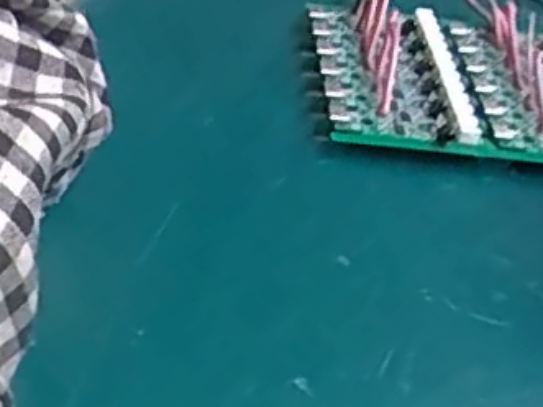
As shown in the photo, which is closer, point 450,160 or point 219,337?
point 219,337

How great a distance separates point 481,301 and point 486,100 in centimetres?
10.9

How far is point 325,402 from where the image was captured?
9.96 inches

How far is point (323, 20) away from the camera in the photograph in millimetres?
408

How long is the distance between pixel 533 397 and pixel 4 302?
15.5 centimetres

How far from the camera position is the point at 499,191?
347 mm

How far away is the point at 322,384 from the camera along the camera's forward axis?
0.846ft

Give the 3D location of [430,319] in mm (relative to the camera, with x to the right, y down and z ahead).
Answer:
(49, 36, 288)

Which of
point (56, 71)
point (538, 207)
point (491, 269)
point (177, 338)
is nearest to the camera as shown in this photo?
point (56, 71)

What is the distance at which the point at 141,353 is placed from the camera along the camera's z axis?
25.5cm

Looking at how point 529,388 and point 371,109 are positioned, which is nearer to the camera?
point 529,388

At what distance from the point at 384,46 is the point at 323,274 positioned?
134 mm

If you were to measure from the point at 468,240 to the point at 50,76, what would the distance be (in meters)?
0.159

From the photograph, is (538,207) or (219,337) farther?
(538,207)

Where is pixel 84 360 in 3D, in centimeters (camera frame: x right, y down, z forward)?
(-5.1, 4.3, 24.8)

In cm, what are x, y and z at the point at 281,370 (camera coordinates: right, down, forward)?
(0.3, 4.7, 25.9)

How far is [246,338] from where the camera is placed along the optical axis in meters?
0.268

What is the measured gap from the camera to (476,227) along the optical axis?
33.0 centimetres

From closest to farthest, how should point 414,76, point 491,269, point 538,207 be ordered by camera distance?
point 491,269 < point 538,207 < point 414,76

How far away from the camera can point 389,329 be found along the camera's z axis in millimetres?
282

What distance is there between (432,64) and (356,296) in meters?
0.136

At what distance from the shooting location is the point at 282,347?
0.266 metres

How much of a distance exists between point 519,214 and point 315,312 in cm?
9.7
